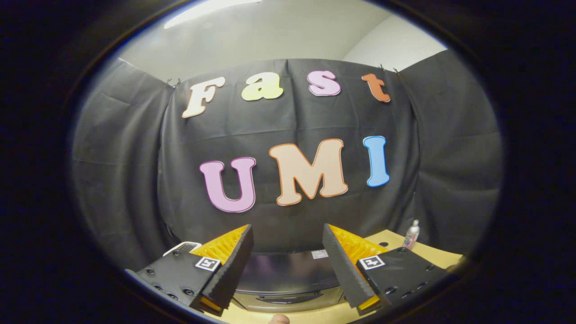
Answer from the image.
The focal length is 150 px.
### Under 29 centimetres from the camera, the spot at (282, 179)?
No

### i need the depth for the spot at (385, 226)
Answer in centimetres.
It's 70.2 centimetres away.

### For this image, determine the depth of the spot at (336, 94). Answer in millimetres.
680 millimetres or so.

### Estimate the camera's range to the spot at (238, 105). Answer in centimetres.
That's 63.7 centimetres.

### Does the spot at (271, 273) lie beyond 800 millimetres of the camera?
No

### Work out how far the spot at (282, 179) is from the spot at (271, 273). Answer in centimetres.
My estimate is 46.4 centimetres.

